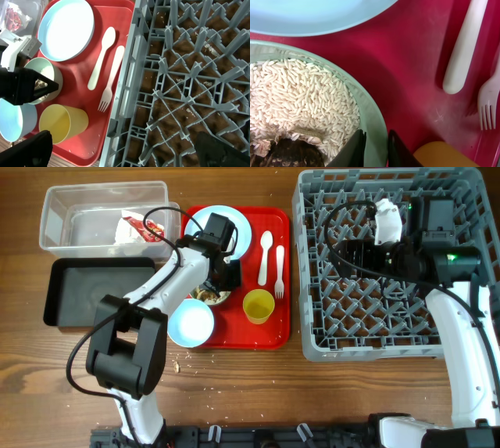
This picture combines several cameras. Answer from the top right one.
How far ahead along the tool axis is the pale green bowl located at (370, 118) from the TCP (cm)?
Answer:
0.8
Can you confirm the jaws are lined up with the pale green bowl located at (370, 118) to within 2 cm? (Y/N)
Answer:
Y
